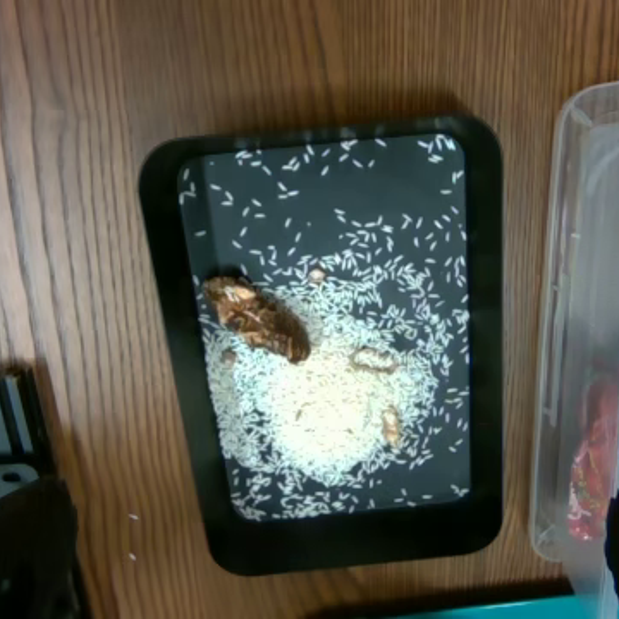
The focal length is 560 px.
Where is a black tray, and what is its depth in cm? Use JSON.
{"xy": [442, 527], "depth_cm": 39.2}
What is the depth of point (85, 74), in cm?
29.8
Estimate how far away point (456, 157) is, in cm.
31.8
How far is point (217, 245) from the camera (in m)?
0.327
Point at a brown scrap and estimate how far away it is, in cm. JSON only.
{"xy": [257, 317], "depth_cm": 32.7}
